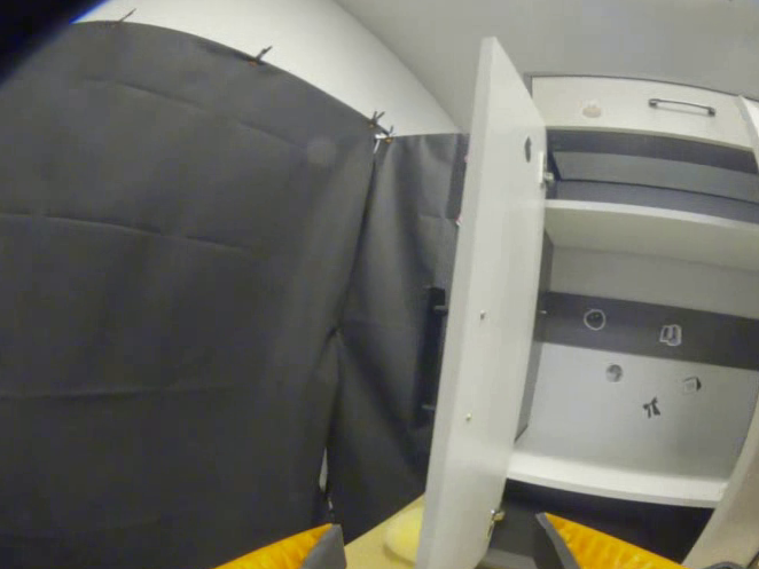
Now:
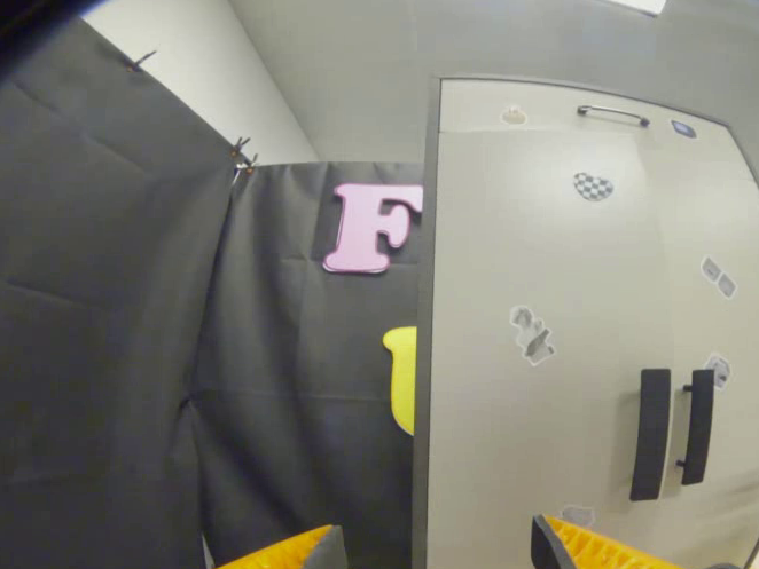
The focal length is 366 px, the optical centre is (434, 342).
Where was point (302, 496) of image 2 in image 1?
[414, 415]
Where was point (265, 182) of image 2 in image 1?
[402, 150]
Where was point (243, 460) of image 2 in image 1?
[374, 381]
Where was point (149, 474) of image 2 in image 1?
[291, 385]
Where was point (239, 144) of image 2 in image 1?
[374, 118]
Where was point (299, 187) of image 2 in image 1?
[433, 155]
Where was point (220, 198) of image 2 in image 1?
[365, 164]
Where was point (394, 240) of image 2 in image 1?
hidden
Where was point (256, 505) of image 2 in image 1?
[377, 420]
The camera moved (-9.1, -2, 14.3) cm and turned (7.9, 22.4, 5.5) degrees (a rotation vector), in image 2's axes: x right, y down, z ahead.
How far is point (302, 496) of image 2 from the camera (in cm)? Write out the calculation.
In image 1: (414, 415)
Lens distortion: too large to triangulate
Depth by eye ≈ 76.6 cm
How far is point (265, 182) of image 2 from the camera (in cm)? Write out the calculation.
In image 1: (402, 150)
Lens distortion: too large to triangulate
Depth by eye ≈ 99.1 cm
